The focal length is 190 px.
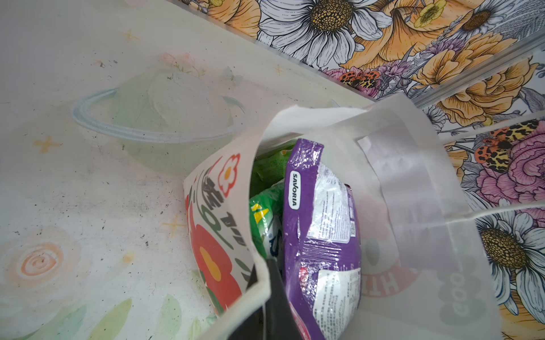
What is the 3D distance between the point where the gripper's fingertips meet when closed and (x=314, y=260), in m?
0.056

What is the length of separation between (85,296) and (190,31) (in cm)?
45.8

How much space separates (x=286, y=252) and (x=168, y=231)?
0.734ft

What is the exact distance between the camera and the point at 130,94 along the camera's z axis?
0.315 meters

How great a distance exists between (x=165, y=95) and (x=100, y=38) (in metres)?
0.129

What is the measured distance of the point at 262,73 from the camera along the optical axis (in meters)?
0.482

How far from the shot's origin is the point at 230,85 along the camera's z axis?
42.1 centimetres

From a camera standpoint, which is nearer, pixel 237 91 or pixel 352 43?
pixel 237 91

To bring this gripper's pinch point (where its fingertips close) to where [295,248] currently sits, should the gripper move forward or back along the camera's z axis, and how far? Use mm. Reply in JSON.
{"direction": "forward", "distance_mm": 35}

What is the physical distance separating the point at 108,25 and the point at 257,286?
459 mm

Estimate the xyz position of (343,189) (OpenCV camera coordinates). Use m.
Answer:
(0.067, 0.021, 0.166)

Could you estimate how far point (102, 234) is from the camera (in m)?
0.246

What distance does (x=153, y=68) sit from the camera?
347mm

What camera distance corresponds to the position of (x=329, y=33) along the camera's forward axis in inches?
20.81

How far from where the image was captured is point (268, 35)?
0.530 metres

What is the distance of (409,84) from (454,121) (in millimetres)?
204

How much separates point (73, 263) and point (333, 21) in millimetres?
670

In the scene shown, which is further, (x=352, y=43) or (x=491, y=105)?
(x=491, y=105)

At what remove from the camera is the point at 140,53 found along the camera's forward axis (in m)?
0.344

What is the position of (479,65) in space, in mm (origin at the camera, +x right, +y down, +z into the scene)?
(712, -307, 637)

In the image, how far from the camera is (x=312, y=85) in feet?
1.870

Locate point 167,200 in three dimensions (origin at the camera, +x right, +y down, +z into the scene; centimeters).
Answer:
(-15.0, 5.3, 29.3)

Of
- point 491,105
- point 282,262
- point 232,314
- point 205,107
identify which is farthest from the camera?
point 491,105

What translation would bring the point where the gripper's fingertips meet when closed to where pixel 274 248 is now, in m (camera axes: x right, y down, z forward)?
(0.007, 0.004, 0.039)

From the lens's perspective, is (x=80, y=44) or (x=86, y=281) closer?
(x=86, y=281)

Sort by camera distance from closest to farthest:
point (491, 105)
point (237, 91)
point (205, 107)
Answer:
1. point (205, 107)
2. point (237, 91)
3. point (491, 105)

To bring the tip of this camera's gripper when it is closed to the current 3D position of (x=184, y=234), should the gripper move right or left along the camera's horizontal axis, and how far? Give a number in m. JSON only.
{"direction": "left", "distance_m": 0.123}
